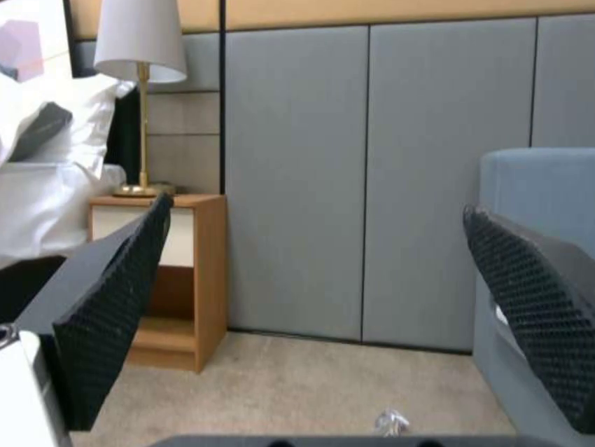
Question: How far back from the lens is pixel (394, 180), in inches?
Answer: 49.0 inches

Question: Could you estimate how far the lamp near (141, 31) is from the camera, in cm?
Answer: 109.6 centimetres

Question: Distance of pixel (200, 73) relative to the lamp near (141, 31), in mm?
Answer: 271 millimetres

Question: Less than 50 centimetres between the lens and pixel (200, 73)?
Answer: no

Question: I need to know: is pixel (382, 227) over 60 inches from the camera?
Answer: no

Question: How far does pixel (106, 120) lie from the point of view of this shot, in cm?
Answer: 126.8 centimetres

